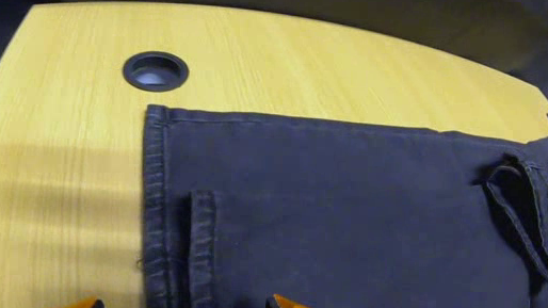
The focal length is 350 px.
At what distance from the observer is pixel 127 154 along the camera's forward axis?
205mm

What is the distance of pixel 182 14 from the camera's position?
1.122 ft

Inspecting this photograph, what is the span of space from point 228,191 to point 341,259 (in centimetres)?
8.7

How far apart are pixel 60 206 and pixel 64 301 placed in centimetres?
6.4

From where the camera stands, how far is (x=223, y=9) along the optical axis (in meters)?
0.371

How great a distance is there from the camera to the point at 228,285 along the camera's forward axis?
16.8 cm

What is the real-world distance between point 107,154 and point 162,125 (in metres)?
0.046

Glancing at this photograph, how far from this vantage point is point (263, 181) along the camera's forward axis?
8.82 inches

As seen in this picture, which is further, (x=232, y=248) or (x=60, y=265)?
(x=232, y=248)

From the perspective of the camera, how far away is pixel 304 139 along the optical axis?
0.264 m

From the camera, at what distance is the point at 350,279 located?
19.5cm

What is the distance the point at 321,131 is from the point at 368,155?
1.77 inches

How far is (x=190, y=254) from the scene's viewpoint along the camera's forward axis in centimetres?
16.6

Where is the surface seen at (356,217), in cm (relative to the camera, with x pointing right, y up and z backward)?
(5.9, -4.9, -23.0)

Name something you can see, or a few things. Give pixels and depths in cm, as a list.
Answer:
- table (27, 132): 18.8 cm

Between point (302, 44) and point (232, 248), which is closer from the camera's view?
point (232, 248)

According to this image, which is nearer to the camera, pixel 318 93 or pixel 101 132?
pixel 101 132

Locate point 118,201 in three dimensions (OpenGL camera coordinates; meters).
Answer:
(-0.089, -0.032, -0.181)
